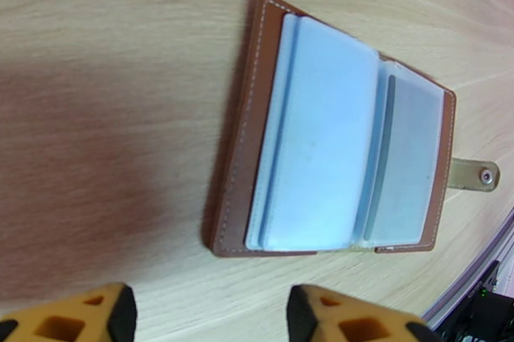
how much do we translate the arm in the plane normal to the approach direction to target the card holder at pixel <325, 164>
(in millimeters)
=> 47 right and 8 up
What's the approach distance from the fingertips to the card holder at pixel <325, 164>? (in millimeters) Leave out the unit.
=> 58
